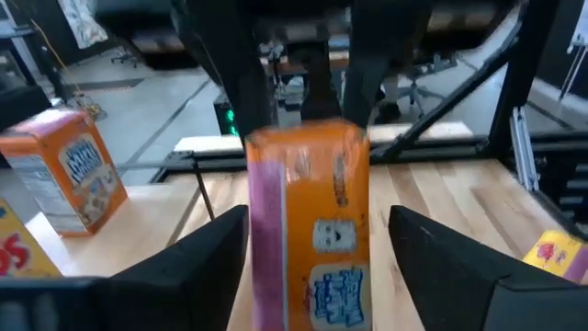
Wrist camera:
How far apart are the fingertips and the orange cereal box located at (309, 159)? In mm, please. Format: JSON
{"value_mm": 26}
Tell me the sideways offset of the yellow cereal box located at (25, 262) relative to the end effector. In mm, please. Format: JSON Use signs: + is right.
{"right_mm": -205}
Looking at the wrist feed, should the fingers be moved up or down to point at the yellow cereal box located at (25, 262)? Format: JSON
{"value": "down"}
the depth at the yellow cereal box located at (25, 262)? In mm, please. Format: JSON
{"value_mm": 212}
